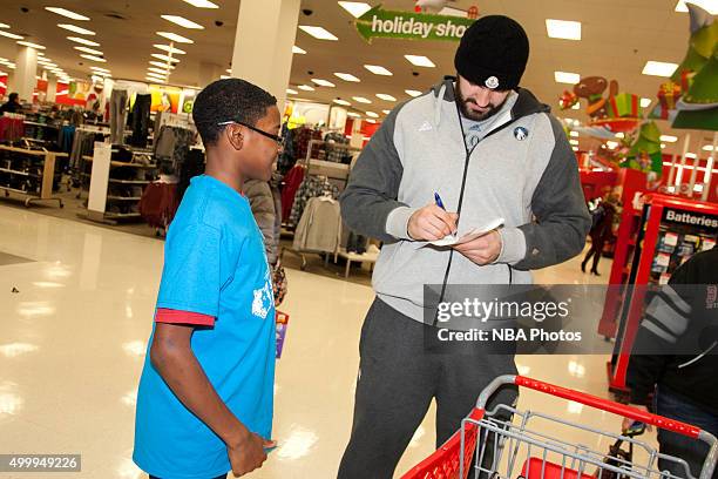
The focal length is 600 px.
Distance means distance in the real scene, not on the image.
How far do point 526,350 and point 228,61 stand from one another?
60.1 feet

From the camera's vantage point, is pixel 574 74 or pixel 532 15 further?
pixel 574 74

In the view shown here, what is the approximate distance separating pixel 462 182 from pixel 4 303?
169 inches

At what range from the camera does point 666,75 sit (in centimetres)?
1131

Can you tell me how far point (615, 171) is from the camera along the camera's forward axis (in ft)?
81.5

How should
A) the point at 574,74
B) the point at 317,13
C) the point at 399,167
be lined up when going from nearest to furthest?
the point at 399,167 → the point at 317,13 → the point at 574,74

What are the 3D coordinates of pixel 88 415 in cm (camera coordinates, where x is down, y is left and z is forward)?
(91, 140, 310)

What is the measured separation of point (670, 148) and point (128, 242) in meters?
20.9

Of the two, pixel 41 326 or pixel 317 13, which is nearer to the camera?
pixel 41 326

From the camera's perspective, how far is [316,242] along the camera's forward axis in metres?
7.92

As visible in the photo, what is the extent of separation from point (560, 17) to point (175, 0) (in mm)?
7000

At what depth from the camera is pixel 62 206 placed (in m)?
10.3

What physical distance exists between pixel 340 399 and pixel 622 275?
12.9ft

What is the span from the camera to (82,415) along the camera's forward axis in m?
3.09

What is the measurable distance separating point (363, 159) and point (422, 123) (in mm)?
210

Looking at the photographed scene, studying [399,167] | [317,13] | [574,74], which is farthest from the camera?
[574,74]

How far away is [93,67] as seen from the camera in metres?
26.5

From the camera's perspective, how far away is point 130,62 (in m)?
22.3

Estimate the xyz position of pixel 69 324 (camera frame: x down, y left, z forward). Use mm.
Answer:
(629, 2138, 4414)

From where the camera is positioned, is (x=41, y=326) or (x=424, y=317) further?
(x=41, y=326)

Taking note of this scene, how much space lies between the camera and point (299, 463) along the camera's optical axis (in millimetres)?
2977

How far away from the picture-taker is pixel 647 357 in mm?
2059

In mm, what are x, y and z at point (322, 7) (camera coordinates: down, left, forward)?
(-3907, 623, 10070)
